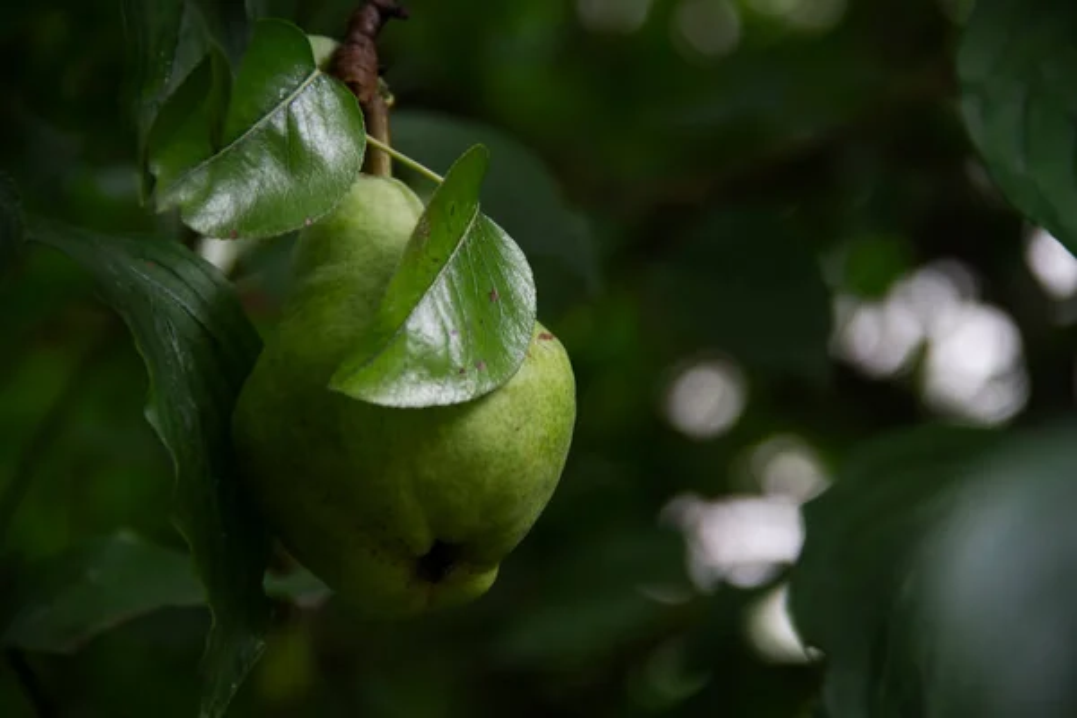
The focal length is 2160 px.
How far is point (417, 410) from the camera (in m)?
0.416
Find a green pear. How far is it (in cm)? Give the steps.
Location: (392, 460)
Edge pixels: (313, 227), (456, 604)
Span in the image = sqrt((456 - 313)**2 + (604 - 227)**2) = 403 px
Actual span ~ 8.0 cm
Distance from the camera = focal length * actual span / span in the image = 2160 * 8.0 / 403 = 42.9 cm
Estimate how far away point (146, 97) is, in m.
0.488
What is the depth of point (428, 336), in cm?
41.3
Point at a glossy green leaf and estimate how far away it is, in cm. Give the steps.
Location: (447, 307)
Edge pixels: (406, 406), (485, 149)
Span in the image = sqrt((485 - 406)**2 + (406 - 149)**2) = 269 px
Actual span ~ 5.2 cm
Distance from the camera = focal length * actual span / span in the image = 2160 * 5.2 / 269 = 41.8 cm
